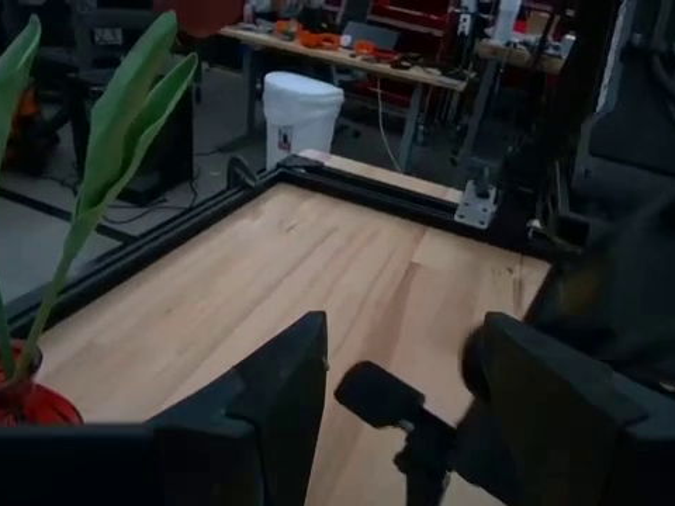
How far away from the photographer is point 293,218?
0.640 m

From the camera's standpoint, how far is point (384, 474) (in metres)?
0.321

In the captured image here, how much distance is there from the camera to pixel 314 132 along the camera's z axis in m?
2.436

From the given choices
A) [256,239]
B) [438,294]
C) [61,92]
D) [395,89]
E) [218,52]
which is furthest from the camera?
[218,52]

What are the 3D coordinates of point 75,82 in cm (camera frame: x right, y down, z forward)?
(-120.5, -78.8, 218.2)

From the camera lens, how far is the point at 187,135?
95.43 inches

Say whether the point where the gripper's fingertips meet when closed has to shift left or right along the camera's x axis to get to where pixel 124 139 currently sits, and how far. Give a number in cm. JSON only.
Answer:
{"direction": "left", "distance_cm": 10.7}

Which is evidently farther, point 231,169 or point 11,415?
point 231,169

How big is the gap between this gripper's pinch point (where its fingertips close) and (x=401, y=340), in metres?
0.349

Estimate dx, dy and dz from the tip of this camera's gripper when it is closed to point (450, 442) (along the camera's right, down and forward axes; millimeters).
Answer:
(39, 76, 117)

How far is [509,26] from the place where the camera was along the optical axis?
222.2cm

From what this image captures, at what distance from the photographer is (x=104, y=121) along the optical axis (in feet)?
0.608

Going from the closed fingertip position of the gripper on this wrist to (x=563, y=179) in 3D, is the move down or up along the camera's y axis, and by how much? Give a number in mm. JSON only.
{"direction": "up", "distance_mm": 62}

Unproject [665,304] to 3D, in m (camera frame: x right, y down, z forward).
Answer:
(0.117, 0.018, 0.153)

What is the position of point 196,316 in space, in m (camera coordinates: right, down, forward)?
(-0.133, 0.061, 0.441)

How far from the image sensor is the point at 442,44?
117.31 inches

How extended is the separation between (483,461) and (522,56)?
243.3 centimetres

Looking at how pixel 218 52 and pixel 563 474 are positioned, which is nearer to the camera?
pixel 563 474

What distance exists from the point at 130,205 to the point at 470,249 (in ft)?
6.667

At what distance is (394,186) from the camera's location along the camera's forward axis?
733 millimetres

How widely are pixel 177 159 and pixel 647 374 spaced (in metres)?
2.481

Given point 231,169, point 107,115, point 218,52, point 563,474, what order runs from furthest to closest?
point 218,52, point 231,169, point 107,115, point 563,474

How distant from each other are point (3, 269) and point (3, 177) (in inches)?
32.55

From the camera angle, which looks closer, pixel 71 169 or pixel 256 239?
pixel 256 239

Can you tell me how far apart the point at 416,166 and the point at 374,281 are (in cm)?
255.7

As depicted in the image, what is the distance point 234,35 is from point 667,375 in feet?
9.713

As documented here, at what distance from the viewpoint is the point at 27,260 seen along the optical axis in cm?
181.4
